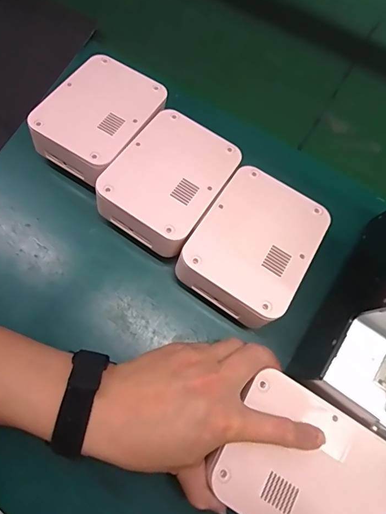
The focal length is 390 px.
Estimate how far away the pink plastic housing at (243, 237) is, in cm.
37.0
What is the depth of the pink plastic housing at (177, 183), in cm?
39.3
